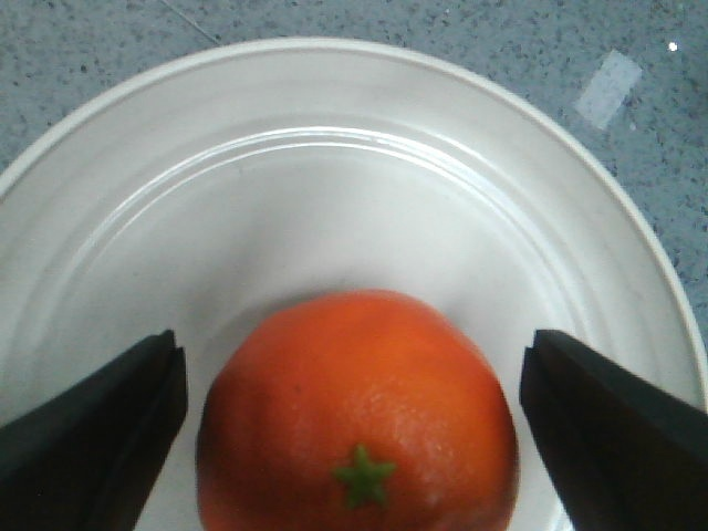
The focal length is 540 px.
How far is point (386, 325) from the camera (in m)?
0.105
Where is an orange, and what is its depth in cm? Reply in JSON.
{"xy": [357, 415], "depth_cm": 9.1}
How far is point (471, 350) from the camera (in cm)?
11.0
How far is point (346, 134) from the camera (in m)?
0.174
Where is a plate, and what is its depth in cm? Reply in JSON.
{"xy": [249, 179], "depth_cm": 16.8}
